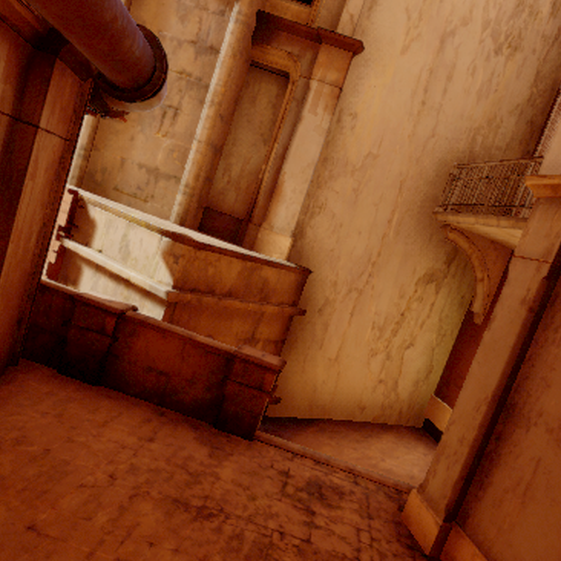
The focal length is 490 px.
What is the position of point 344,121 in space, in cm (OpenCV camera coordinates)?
(142, -335, 1077)

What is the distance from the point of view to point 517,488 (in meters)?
4.72

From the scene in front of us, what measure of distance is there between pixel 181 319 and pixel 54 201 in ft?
8.96

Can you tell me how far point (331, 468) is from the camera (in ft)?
22.8

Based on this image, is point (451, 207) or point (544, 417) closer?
point (544, 417)

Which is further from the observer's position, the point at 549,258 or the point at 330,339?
the point at 330,339

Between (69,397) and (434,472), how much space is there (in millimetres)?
4849

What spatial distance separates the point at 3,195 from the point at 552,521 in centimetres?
648

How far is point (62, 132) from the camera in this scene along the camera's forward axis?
630cm

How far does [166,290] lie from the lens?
8.07 m

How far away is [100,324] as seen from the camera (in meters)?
7.22

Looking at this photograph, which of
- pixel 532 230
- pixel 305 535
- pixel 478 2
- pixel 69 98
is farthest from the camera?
pixel 478 2

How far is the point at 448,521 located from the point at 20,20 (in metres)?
6.71

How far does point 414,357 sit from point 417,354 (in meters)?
0.11

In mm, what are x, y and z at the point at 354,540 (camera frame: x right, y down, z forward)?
(850, 2959, 5264)

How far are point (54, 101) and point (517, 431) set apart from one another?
6164 millimetres

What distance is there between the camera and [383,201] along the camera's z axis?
11092mm

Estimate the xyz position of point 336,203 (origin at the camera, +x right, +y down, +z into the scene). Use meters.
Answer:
(1.29, -1.67, 10.98)

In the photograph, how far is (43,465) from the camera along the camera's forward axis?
505cm

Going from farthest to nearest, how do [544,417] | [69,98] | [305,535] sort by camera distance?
1. [69,98]
2. [305,535]
3. [544,417]

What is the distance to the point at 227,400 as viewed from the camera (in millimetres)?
7036

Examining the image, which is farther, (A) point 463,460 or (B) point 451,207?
(B) point 451,207

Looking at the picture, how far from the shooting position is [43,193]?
20.7 feet
